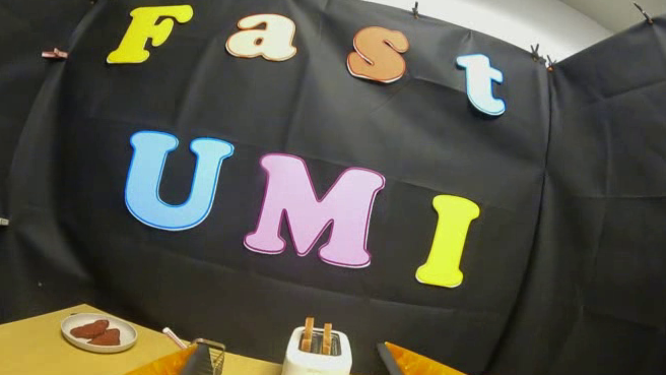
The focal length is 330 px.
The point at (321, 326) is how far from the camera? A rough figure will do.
~82 cm
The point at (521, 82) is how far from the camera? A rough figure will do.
~102 cm
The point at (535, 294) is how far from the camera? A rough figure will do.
~84 cm
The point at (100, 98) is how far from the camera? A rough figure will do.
~90 cm
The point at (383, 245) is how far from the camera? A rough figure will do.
~88 cm
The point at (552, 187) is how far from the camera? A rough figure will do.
~94 cm
